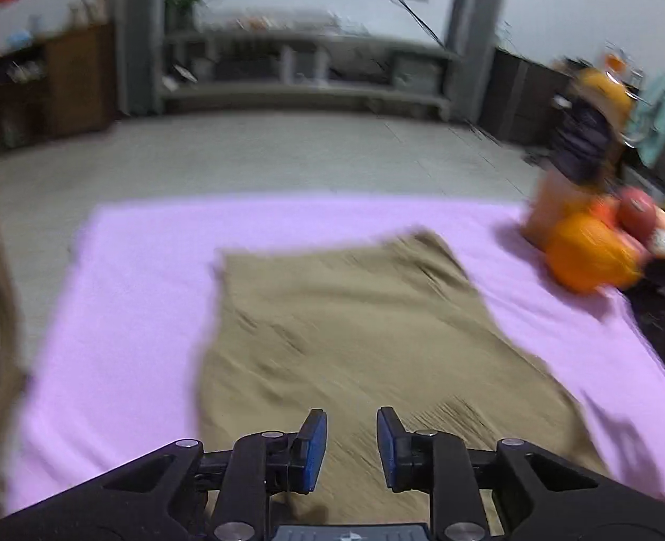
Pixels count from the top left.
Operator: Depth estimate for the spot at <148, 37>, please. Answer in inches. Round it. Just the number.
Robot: 65
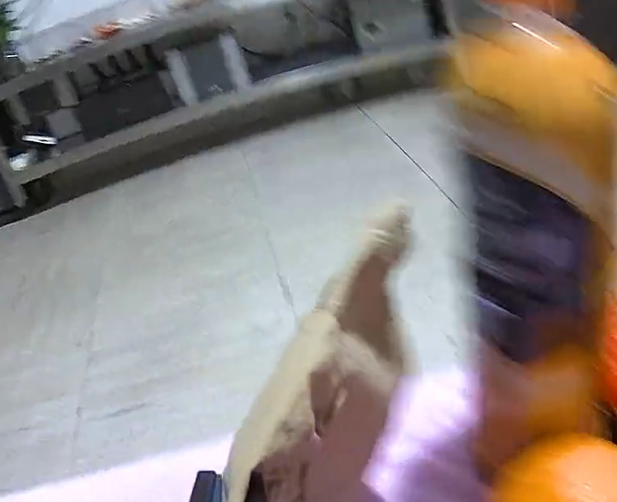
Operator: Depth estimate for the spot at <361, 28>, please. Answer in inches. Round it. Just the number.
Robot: 80
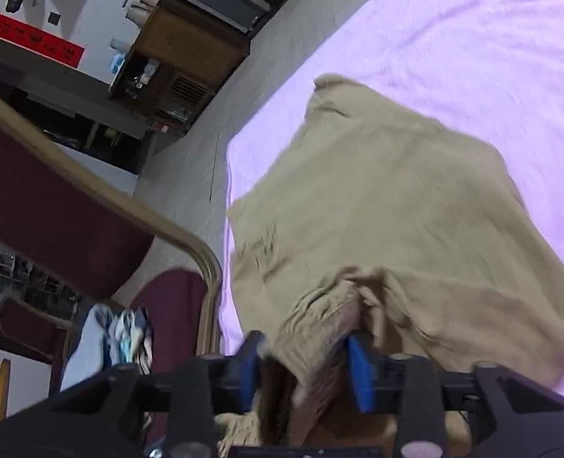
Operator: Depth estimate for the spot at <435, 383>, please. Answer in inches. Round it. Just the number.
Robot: 3
